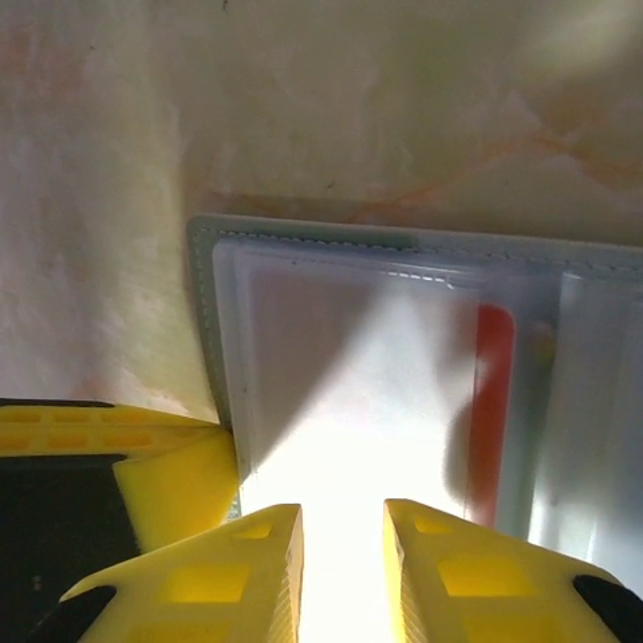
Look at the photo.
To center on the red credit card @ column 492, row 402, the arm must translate right.
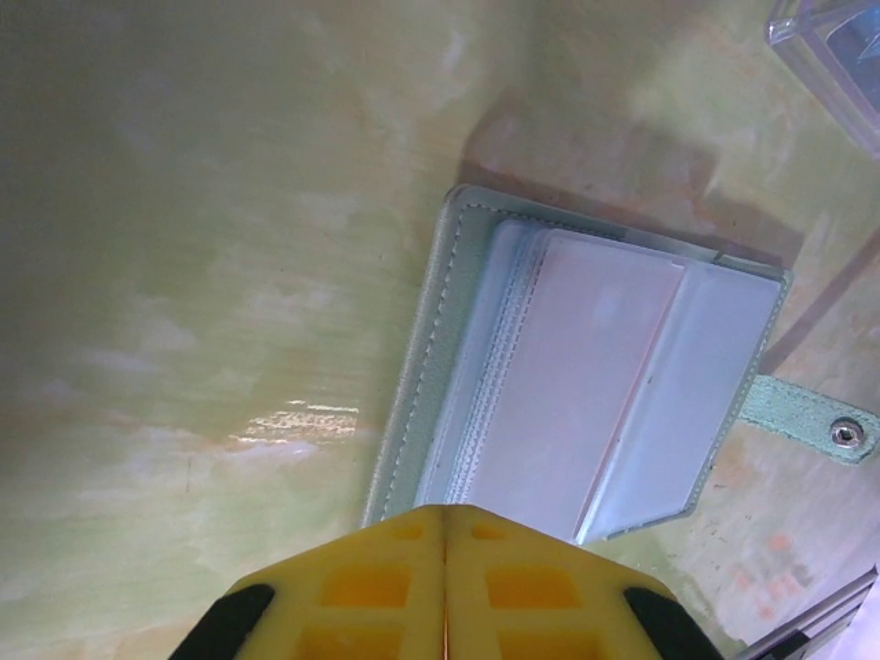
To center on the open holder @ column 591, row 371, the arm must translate right.
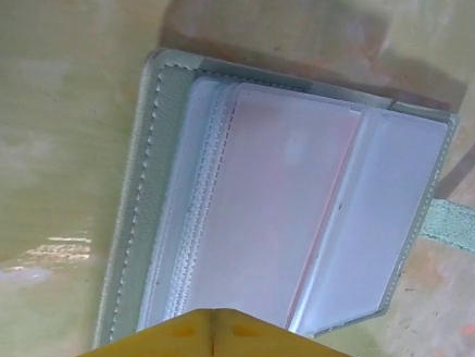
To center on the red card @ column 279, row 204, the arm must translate right.
